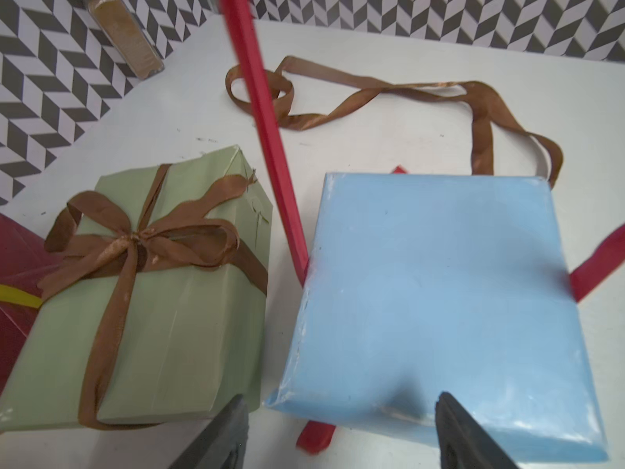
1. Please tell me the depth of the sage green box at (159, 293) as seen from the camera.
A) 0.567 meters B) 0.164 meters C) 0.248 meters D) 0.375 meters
B
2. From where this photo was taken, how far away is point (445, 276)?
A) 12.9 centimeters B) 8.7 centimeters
A
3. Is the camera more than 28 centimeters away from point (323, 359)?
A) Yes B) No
B
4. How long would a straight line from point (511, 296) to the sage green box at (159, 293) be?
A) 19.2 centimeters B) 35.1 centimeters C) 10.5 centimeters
A
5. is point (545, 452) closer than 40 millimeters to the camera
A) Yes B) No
B
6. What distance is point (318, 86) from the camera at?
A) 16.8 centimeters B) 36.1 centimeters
B
